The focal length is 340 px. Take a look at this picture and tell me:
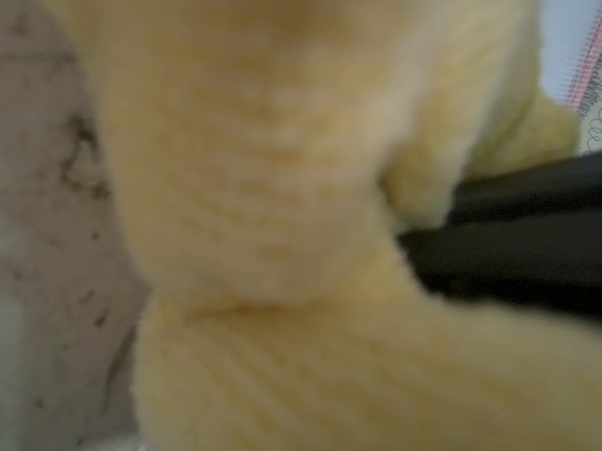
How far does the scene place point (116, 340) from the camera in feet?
0.185

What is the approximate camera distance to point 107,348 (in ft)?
0.181

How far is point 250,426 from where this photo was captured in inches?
1.48

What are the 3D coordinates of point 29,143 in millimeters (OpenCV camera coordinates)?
(-36, -10, 38)

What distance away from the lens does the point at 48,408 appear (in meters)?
0.049

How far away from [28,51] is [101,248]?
0.089 feet

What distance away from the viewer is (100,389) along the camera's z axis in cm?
5.6

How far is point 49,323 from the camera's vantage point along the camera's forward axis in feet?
0.151

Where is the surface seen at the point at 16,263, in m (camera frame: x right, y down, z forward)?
(-0.040, 0.005, 0.040)

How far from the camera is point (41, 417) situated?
0.048 m

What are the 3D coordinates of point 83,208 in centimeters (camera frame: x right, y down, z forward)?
(-3.3, -0.2, 4.6)

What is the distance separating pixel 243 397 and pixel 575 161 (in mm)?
54

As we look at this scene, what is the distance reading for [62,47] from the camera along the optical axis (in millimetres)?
39

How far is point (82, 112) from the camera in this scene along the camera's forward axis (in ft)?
0.140
